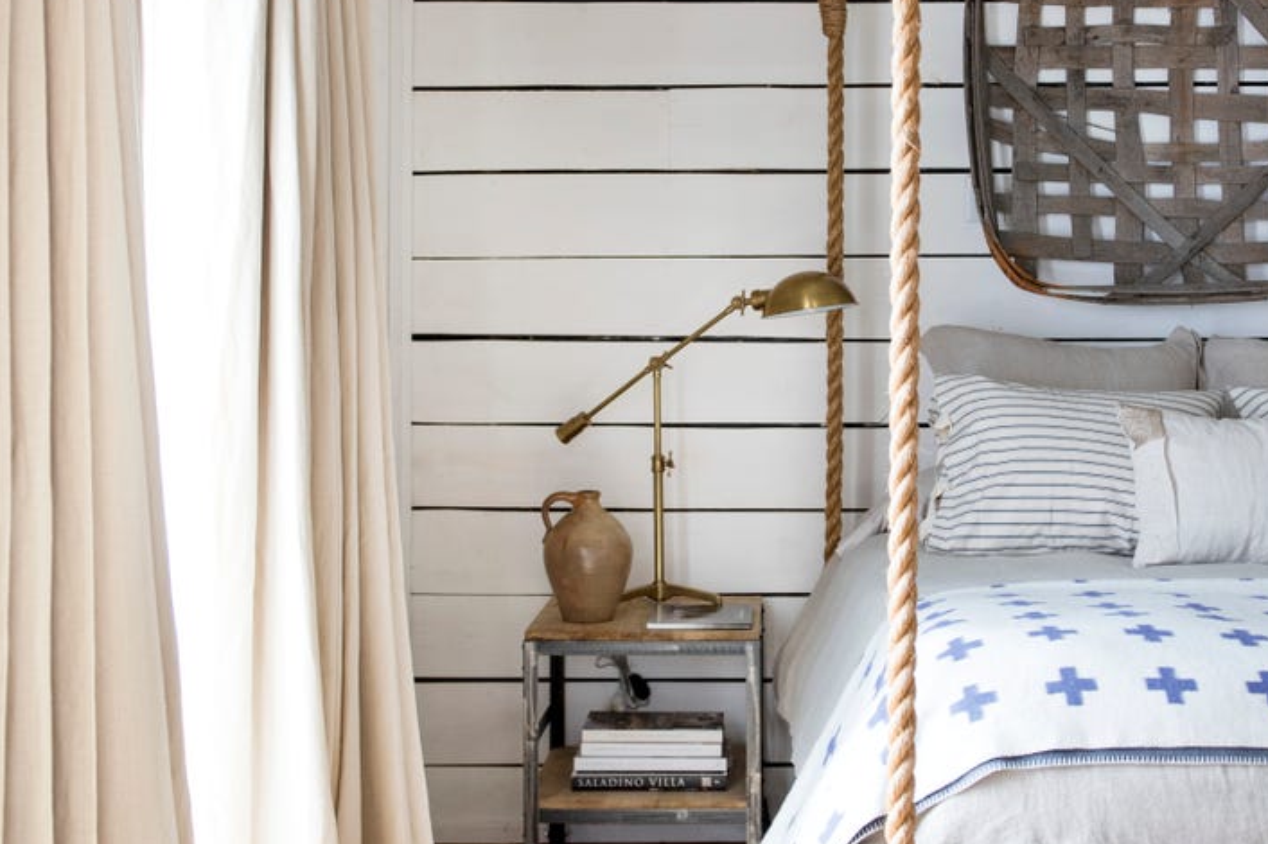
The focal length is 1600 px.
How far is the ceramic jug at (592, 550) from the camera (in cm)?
309.2
